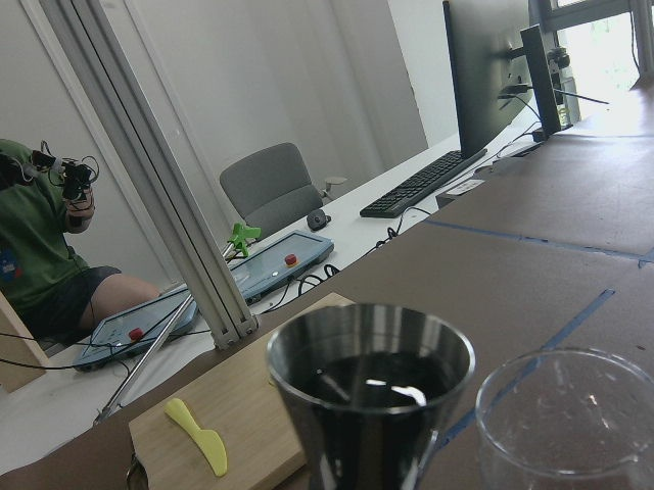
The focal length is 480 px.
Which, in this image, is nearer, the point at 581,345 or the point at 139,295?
the point at 581,345

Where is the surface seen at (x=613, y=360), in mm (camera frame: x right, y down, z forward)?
(111, 44, 185)

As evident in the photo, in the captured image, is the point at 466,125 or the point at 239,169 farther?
the point at 239,169

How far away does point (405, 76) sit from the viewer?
238.8 centimetres

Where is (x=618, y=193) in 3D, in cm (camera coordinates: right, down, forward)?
(44.0, -8.2, 71.6)

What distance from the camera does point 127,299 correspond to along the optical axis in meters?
1.40

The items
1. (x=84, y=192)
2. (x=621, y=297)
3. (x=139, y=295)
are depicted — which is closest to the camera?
(x=621, y=297)

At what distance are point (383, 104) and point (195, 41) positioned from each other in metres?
1.04

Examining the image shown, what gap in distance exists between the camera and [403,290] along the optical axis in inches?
27.06

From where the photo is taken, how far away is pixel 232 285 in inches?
27.41

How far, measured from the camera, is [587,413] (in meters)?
0.19

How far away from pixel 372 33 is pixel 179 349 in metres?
1.99

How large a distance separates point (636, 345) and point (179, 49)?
2.53m

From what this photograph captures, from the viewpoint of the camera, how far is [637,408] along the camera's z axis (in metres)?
0.18

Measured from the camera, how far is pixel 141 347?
1.03 m

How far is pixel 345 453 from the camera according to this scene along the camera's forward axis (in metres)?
0.19

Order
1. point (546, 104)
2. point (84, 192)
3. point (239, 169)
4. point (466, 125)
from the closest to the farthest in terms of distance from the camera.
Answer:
point (466, 125) → point (546, 104) → point (84, 192) → point (239, 169)

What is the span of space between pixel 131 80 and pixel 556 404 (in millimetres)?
588

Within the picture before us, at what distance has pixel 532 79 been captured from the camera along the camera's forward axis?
1118 millimetres

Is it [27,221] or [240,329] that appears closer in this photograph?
[240,329]

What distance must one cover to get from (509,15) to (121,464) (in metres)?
1.18

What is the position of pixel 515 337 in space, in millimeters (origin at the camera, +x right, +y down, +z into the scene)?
(202, 97, 512)

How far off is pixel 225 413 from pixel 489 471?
0.42 meters
